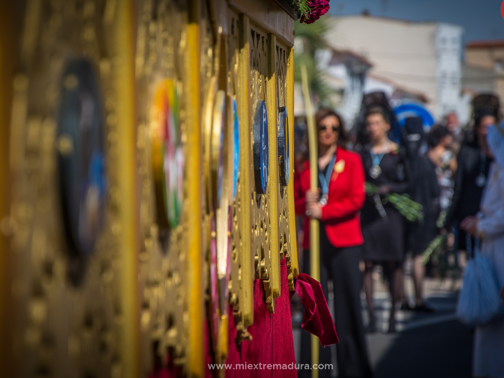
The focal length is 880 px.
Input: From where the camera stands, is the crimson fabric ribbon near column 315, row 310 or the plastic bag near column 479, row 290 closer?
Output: the crimson fabric ribbon
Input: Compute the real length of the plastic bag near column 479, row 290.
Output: 0.47 m
